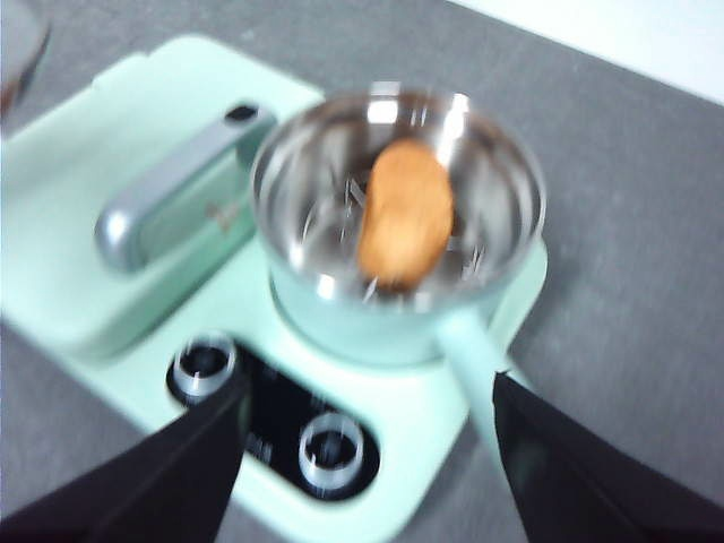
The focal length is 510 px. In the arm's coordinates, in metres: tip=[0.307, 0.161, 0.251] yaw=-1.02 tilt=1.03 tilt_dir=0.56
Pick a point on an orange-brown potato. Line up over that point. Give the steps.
Orange-brown potato: pixel (404, 212)
Going straight down, the gripper lands at: (372, 534)
Error right in the picture ≈ 0.015 m
Error up in the picture ≈ 0.133 m
Picture right, in the arm's axes = (cos(yaw), sin(yaw)) = (cos(-1.02), sin(-1.02)) = (0.523, -0.852)
Picture up, in the arm's axes = (-sin(yaw), cos(yaw)) = (0.852, 0.523)
Move = error right × picture right + error up × picture up = 0.015 × (0.523, -0.852) + 0.133 × (0.852, 0.523) = (0.121, 0.057) m
Target = tip + move = (0.307, 0.161) + (0.121, 0.057) = (0.428, 0.218) m
Distance to move = √(0.121² + 0.057²) = 0.134 m
Lined up before the move (within 0.02 m)? 0.134 ≥ 0.02, so no
